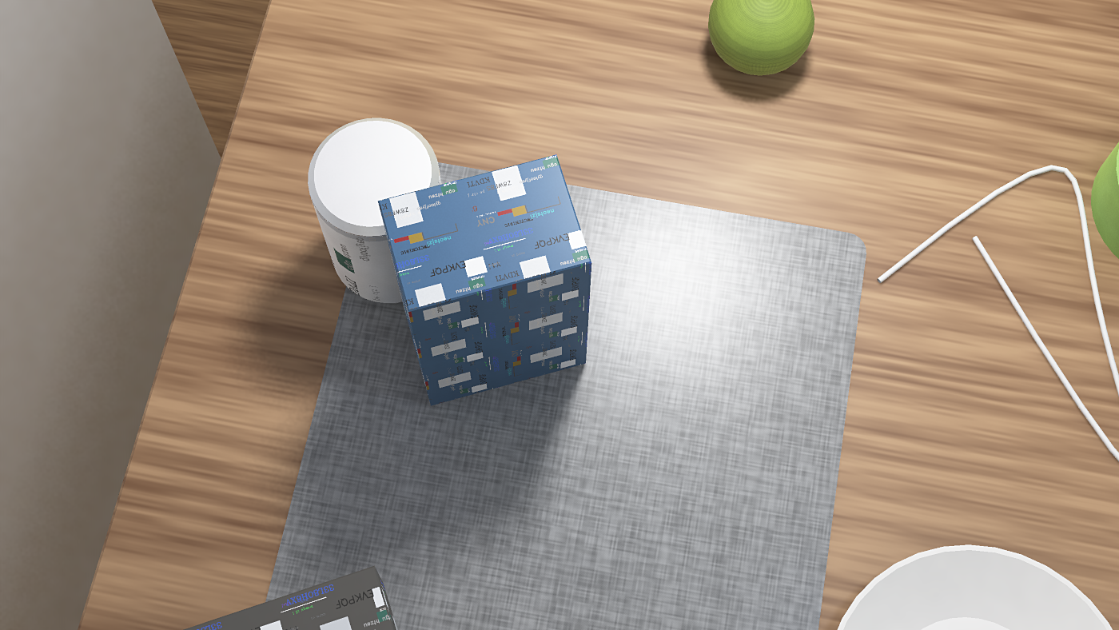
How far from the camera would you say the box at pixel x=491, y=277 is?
Around 0.801 m

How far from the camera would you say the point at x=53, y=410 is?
Around 1.403 m

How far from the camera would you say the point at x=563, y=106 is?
Around 1.018 m

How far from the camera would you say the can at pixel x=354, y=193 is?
Around 0.871 m

